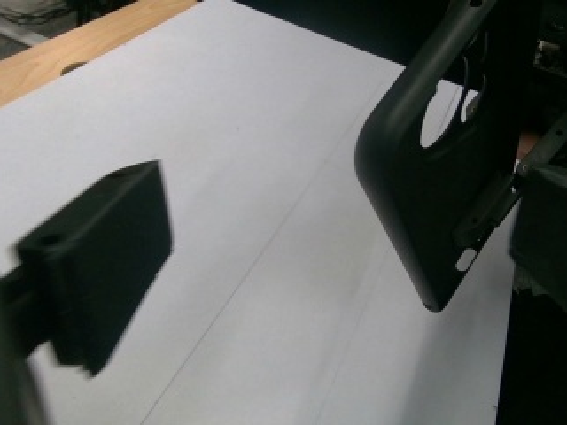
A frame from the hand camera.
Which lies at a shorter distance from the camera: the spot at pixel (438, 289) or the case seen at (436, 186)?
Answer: the case seen at (436, 186)
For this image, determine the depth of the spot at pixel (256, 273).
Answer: about 303 millimeters
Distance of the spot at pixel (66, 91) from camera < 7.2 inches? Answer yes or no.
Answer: no
